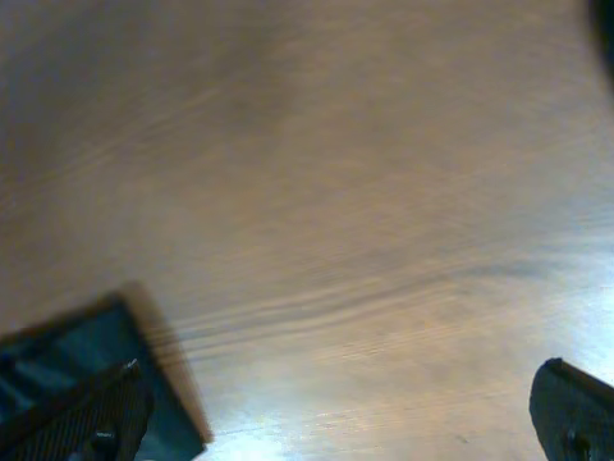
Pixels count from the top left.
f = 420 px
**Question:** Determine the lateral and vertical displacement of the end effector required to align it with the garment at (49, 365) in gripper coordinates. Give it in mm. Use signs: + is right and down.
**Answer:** [-263, 195]

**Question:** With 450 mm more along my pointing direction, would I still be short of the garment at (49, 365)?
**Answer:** no

